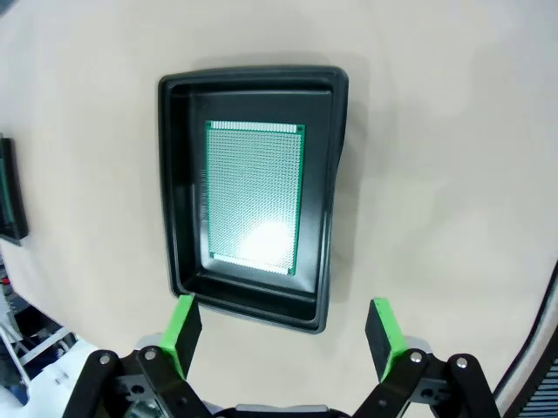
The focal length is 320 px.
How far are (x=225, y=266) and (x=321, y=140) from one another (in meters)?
0.140

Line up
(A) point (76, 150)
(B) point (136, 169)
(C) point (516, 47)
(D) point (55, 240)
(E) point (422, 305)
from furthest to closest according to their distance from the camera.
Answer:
(D) point (55, 240), (A) point (76, 150), (B) point (136, 169), (E) point (422, 305), (C) point (516, 47)

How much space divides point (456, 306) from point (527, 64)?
192 mm

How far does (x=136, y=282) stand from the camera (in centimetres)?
33.1

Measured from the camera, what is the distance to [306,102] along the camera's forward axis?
0.208 metres

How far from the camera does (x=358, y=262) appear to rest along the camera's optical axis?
23.2cm

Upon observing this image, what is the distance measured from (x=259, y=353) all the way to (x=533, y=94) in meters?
0.330

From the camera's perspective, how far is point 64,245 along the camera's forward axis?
37.1cm

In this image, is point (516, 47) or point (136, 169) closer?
point (516, 47)

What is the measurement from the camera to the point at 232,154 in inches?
9.44

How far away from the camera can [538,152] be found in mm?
160

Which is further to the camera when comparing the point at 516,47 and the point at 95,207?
the point at 95,207

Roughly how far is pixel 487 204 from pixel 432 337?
0.120 m

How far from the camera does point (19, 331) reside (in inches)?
63.89

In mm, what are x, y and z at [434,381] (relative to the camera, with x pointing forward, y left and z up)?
(83, -51, -53)

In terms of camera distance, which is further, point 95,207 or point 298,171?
point 95,207

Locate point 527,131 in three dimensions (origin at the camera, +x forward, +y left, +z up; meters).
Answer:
(0.159, -0.172, 0.059)

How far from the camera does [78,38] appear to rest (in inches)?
10.25

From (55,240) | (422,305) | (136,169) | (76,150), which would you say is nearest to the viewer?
(422,305)

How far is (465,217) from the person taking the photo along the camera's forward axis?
0.194 m

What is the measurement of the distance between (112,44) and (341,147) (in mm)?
252

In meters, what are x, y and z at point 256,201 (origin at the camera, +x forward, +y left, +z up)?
(0.245, 0.017, 0.013)

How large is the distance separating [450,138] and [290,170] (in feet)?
0.383
